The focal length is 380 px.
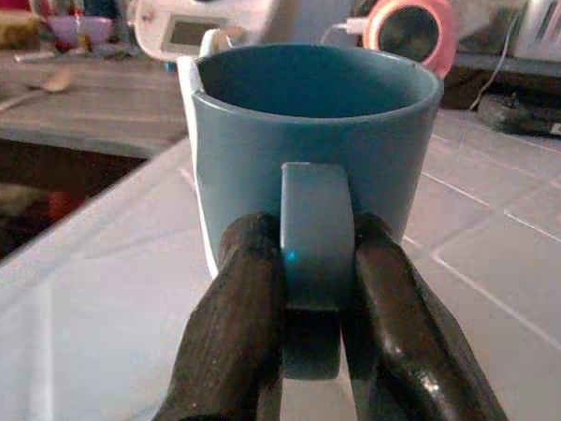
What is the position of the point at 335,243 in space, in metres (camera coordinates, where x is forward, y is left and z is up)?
(0.072, -0.010, -0.006)

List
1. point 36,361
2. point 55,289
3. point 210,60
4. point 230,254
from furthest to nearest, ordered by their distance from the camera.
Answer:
point 55,289
point 36,361
point 210,60
point 230,254

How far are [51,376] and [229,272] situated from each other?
0.143 m

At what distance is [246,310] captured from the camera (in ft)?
0.199

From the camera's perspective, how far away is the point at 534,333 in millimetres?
199

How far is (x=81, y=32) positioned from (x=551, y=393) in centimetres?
100.9

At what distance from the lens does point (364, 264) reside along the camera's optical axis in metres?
0.070

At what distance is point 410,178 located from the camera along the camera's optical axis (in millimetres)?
114

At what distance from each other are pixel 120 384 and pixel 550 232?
307 millimetres

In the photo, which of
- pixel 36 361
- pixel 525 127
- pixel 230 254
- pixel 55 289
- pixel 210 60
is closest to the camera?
pixel 230 254

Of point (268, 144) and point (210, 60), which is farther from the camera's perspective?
point (210, 60)

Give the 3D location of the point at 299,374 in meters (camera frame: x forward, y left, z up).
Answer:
(0.083, -0.004, -0.036)

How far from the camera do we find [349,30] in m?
0.672

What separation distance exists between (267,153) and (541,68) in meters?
0.665

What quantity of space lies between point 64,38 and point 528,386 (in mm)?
1011

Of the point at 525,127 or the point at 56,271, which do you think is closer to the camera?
the point at 56,271

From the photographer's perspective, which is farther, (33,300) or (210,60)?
(33,300)

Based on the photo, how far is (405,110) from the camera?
93 mm

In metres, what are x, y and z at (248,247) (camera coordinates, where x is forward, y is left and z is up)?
(0.074, 0.006, -0.007)

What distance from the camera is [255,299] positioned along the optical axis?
0.203 feet

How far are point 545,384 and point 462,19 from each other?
577mm

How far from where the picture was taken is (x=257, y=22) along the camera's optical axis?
70.4cm

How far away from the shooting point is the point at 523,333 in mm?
199
